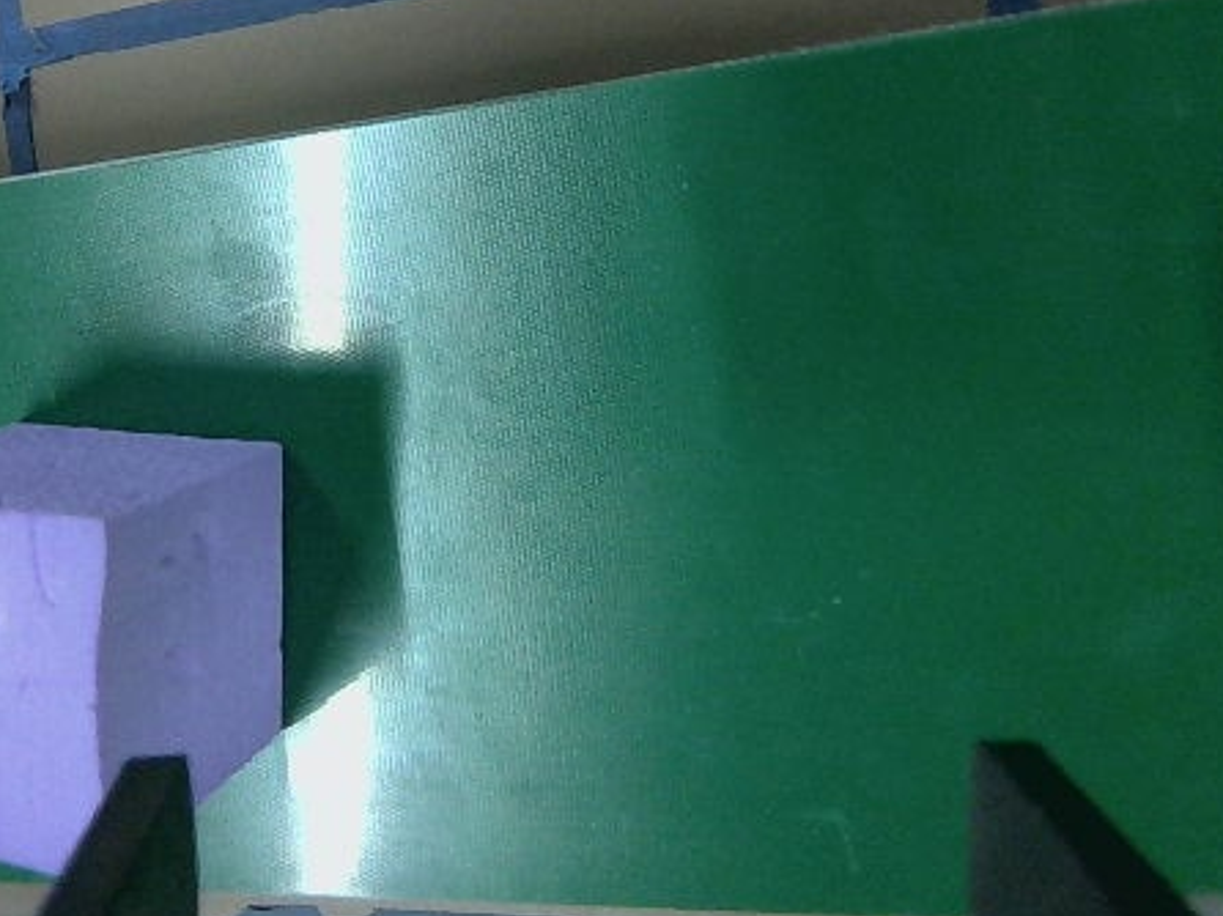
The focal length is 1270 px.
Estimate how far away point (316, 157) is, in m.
0.23
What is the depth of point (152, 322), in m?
0.25
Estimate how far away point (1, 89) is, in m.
0.34
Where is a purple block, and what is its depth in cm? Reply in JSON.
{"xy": [34, 659], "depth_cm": 20.4}
